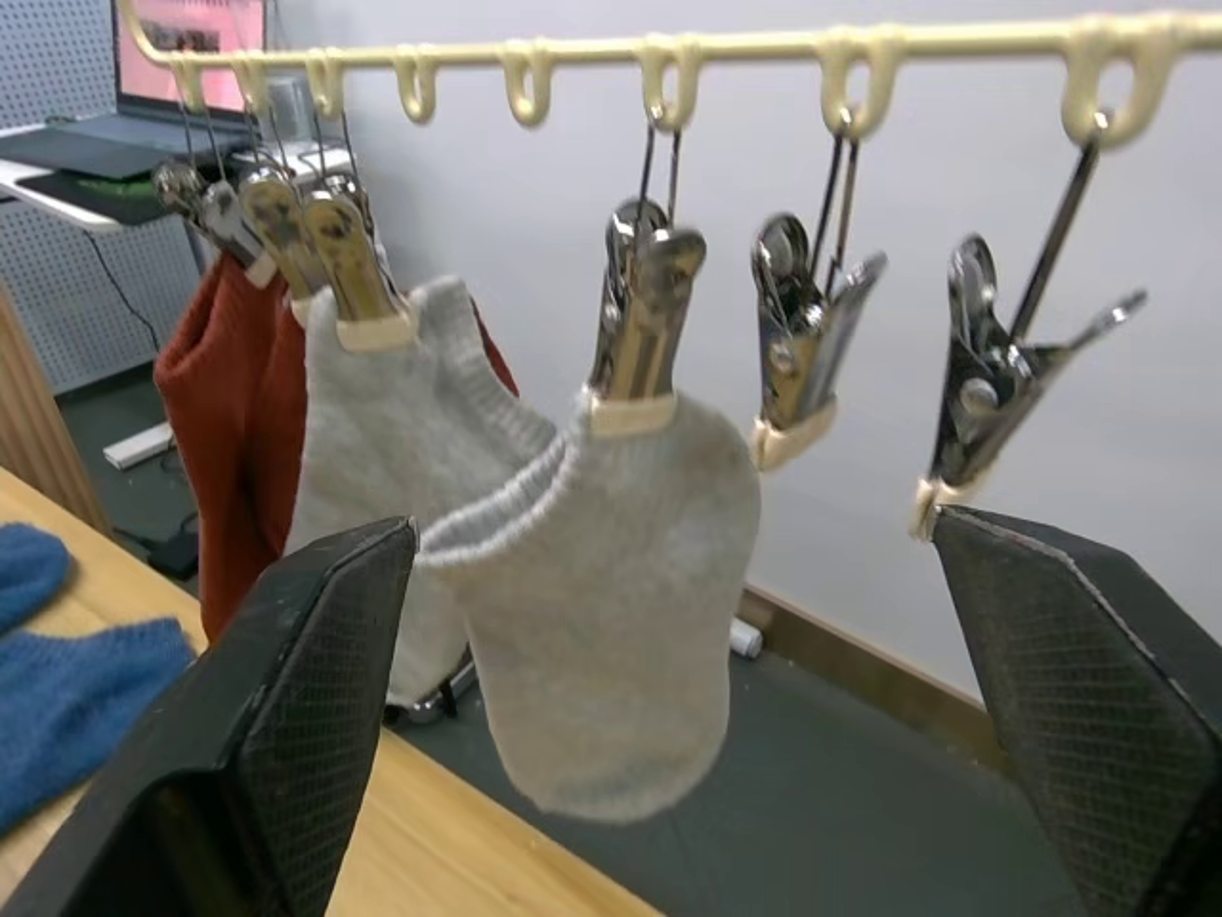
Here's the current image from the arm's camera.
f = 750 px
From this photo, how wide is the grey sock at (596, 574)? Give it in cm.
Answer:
8.1 cm
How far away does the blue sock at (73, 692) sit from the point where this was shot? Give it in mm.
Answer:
309 mm
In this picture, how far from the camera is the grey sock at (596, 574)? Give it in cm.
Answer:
19.1 cm
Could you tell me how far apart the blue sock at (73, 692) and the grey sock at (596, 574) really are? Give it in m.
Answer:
0.262 m
